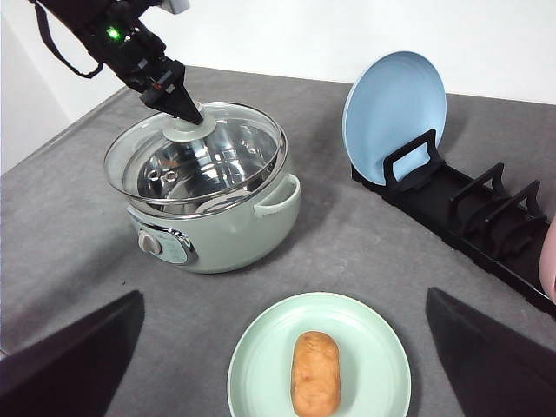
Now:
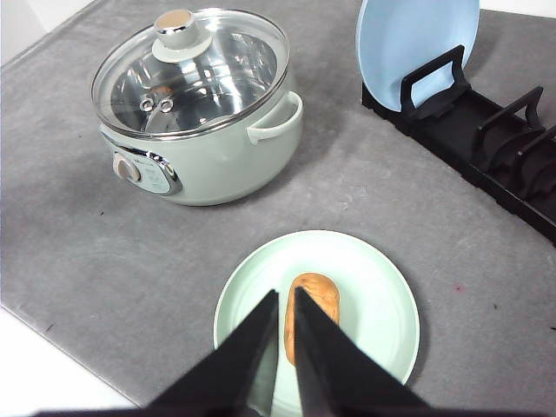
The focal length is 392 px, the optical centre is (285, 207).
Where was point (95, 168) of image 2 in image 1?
[117, 242]
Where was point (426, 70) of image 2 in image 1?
[404, 151]
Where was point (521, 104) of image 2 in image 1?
[487, 177]
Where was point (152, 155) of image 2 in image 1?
[173, 231]
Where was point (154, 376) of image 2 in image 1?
out of view
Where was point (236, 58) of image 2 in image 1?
[242, 143]
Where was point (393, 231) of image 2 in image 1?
[384, 291]
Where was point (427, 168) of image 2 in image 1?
[412, 233]
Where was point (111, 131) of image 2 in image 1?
[138, 212]
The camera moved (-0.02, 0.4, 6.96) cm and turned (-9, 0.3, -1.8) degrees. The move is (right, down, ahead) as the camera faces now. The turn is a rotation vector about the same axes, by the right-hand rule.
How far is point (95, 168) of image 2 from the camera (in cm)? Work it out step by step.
In image 1: (117, 242)
Lens distortion: small
With the camera's turn undone = (117, 242) rotated by (9, -0.3, 1.8) degrees = (115, 175)
Shift in x = 115 - 95 = 20 px
Pixels from centre = 115 - 285 = -170 px
Depth = (focal length · move right - pixels from centre · move ahead) / shift = (392 · (-0.02) - (-170) · 6.96) / 20 = (-7.84 - (-1183.2)) / 20 = 1175.36 / 20 = 58.8 cm
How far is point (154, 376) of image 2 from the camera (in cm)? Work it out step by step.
In image 1: out of view, so can't triangulate
Depth by eye ≈ 40.1 cm
